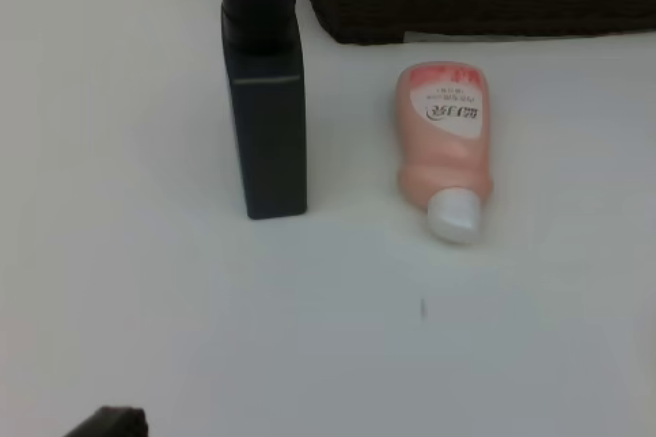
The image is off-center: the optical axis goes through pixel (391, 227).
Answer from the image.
- What move, in metres along the camera axes (x right, y up, z backward), would bring the gripper's fingertips exactly to the pump bottle?
= (-0.061, 0.089, -0.251)
- camera frame is x right, y up, z backward. where is the pink tube, in metres?
= (0.027, 0.047, -0.447)
